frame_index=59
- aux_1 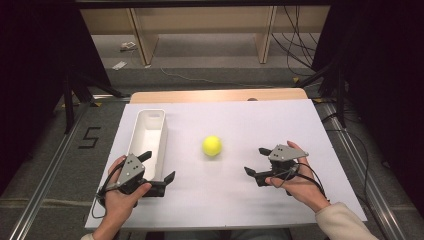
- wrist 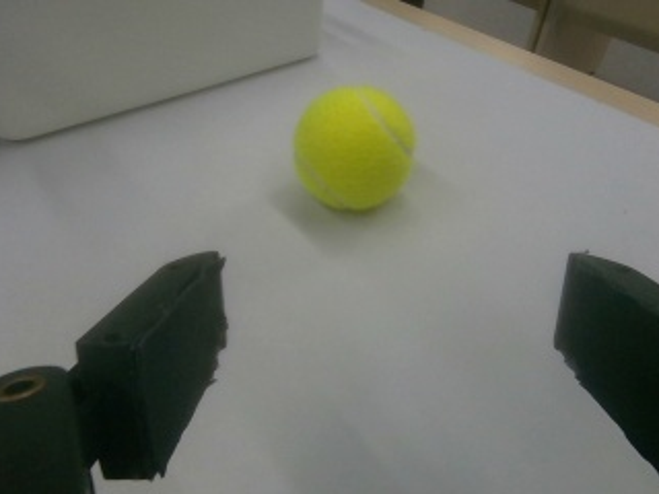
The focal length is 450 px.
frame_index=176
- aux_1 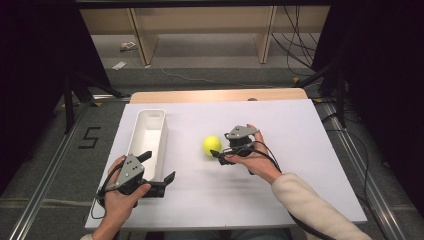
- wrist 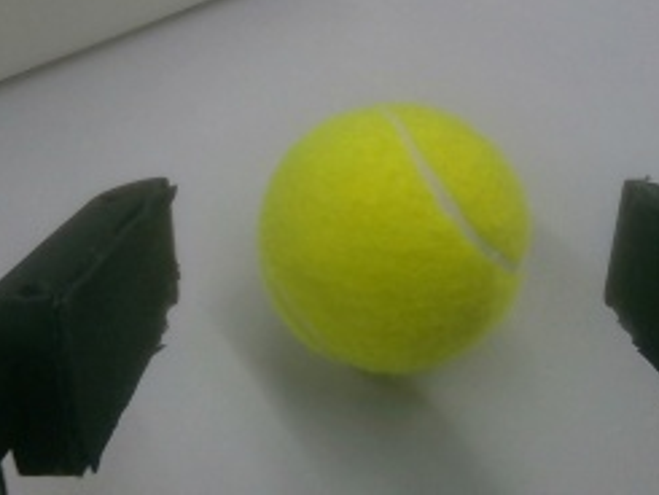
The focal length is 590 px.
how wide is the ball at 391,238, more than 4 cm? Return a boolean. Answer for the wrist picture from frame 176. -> true
